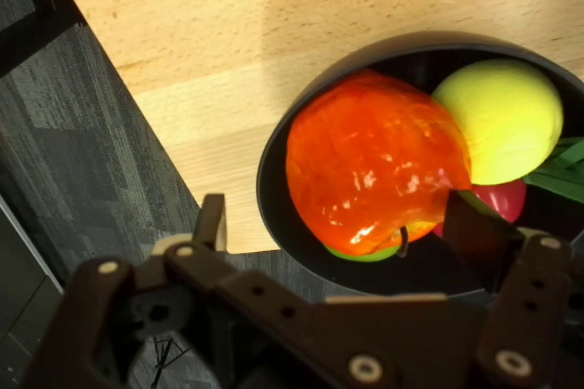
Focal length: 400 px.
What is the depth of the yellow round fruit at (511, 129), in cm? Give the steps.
Physical size ≈ 5.4 cm
Endpoints: (481, 61), (530, 171)
Size in pixels = sqrt((530 - 481)^2 + (171 - 61)^2) = 120 px
Distance from the camera = focal length * physical size / size in pixels = 400 * 5.4 / 120 = 18.0 cm
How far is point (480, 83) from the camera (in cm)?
17.2
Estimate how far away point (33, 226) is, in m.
1.82
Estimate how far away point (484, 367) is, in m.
0.07
